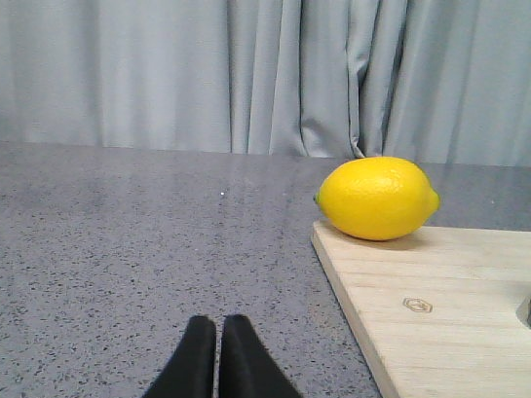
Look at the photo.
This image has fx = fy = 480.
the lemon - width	8 cm.
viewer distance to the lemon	36 cm.
